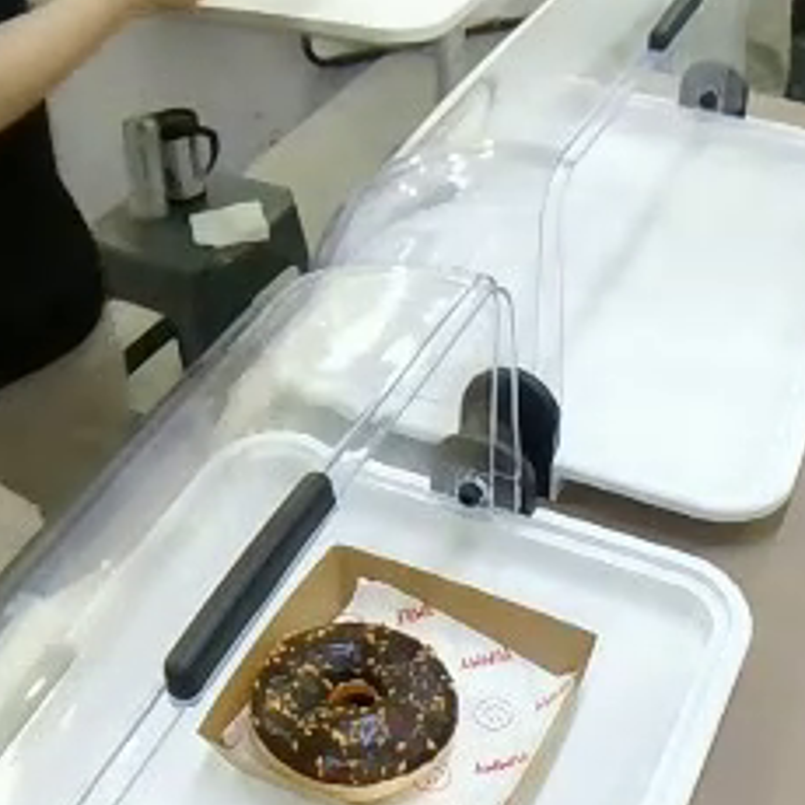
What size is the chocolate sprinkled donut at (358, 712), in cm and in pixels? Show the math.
Actual size ≈ 9.1 cm
Edge pixels: (253, 712), (456, 712)
Size in pixels = 456 - 253 = 203 px
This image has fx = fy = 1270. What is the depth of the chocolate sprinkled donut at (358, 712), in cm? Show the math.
Distance from the camera = focal length × actual size / size in pixels = 1270 × 9.1 / 203 = 56.9 cm
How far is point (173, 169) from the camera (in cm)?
172.7
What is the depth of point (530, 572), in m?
0.636
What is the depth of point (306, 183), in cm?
263.6
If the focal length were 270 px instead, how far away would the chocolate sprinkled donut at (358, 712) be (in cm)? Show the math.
Distance from the camera = focal length × actual size / size in pixels = 270 × 9.1 / 203 = 12.1 cm
